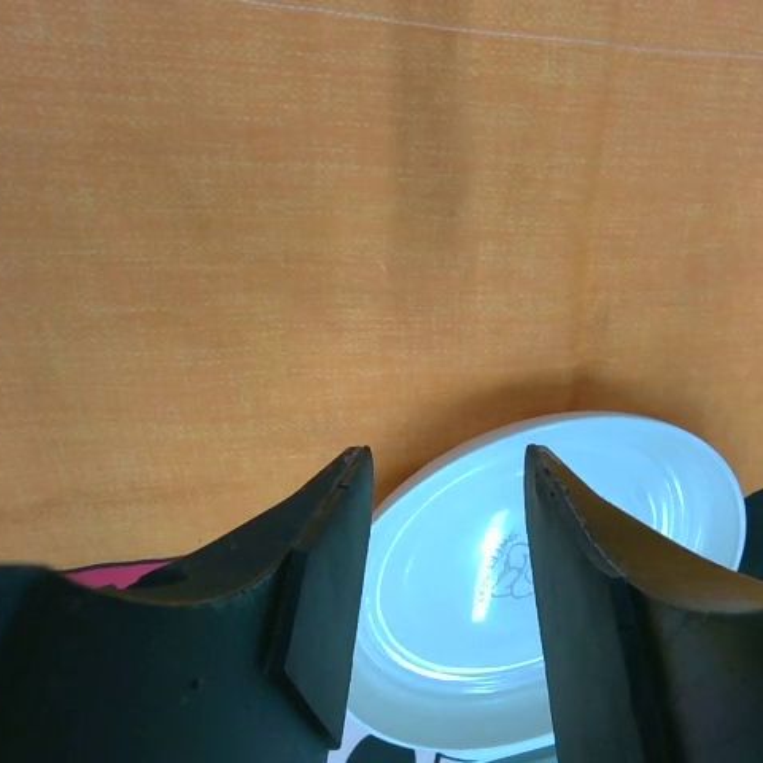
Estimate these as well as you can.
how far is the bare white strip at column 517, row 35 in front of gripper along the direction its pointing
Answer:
Estimated 117 millimeters.
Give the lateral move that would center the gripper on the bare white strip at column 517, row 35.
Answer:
Best guess: 20 millimeters right.
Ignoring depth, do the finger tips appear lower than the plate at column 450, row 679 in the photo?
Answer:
No.
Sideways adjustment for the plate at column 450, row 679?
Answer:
That's 3 millimeters right.
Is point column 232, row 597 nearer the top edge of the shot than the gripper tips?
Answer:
No.
